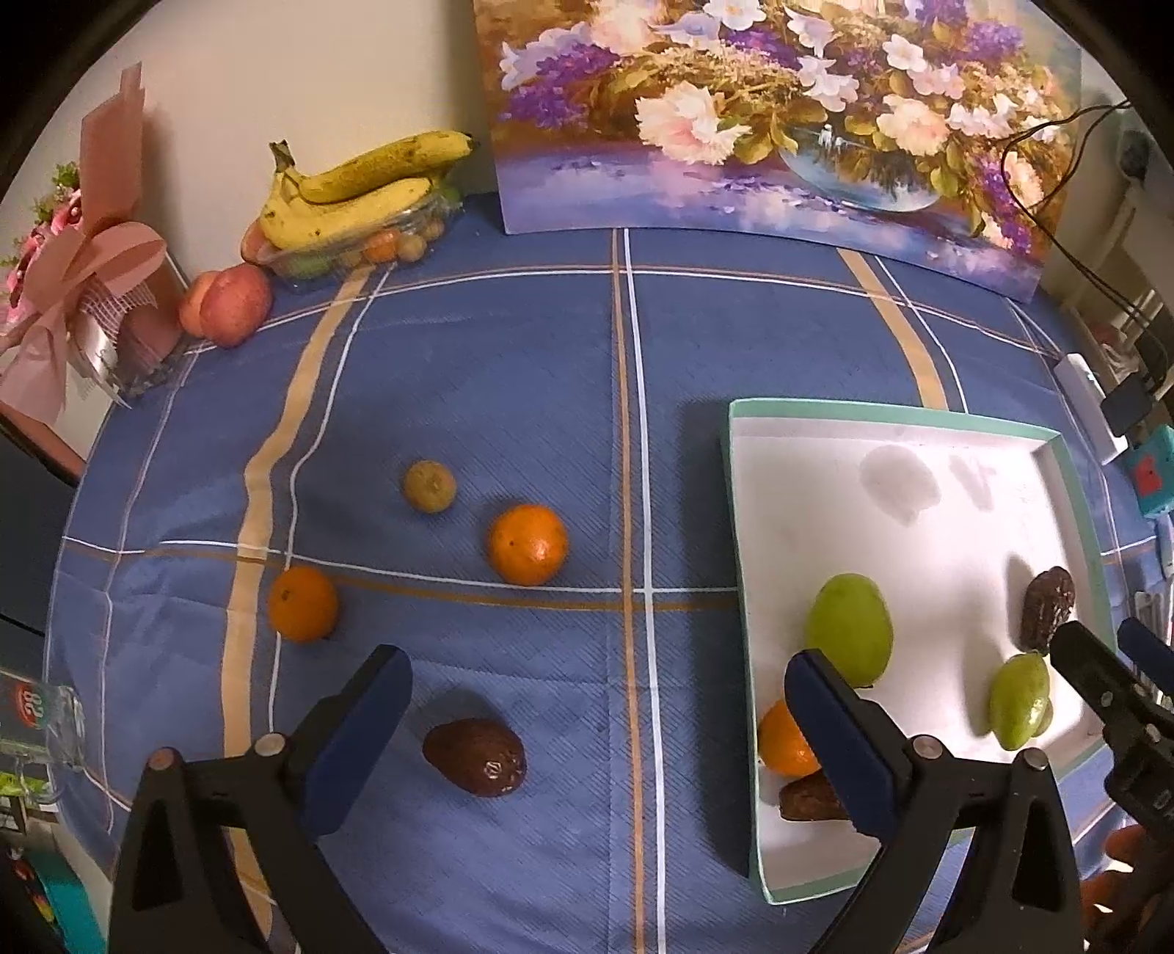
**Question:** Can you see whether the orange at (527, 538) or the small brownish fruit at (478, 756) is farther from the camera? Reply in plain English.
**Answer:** The farther one is the orange.

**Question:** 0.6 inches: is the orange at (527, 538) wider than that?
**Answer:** Yes.

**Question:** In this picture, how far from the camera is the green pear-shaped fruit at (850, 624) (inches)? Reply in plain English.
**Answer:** 6.2 inches or so.

